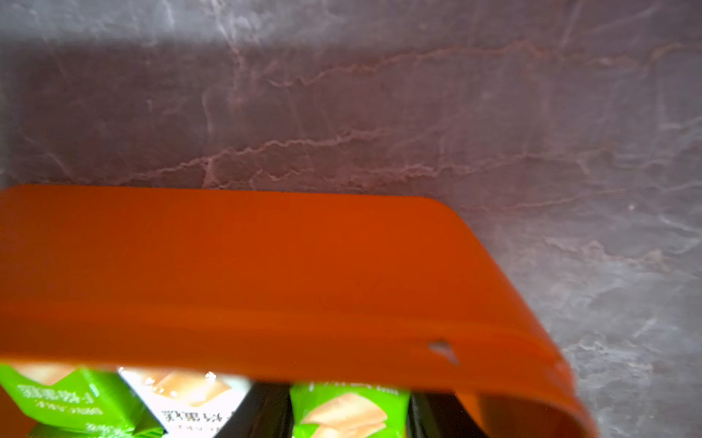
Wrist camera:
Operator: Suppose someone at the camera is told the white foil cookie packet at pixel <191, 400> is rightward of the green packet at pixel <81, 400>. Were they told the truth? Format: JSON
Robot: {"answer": "yes"}
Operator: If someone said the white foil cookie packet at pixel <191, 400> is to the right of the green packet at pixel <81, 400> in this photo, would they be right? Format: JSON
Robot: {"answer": "yes"}
